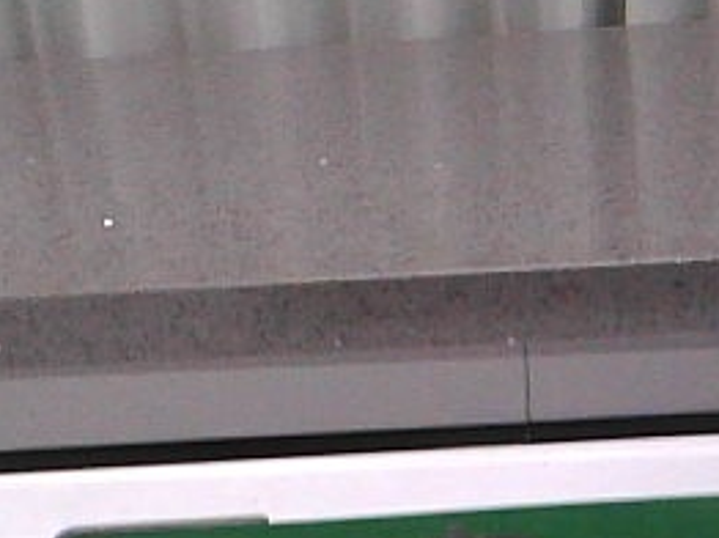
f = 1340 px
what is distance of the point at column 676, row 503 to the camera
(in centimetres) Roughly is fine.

Roughly 47 centimetres.

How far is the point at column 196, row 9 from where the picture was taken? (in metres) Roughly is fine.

That's 1.29 metres.

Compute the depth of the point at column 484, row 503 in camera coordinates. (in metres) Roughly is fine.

Depth: 0.61 metres.

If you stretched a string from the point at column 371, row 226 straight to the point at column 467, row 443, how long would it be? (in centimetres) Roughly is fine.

Roughly 13 centimetres.

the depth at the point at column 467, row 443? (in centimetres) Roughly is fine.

It's about 68 centimetres away.

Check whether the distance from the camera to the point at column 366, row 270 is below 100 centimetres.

yes

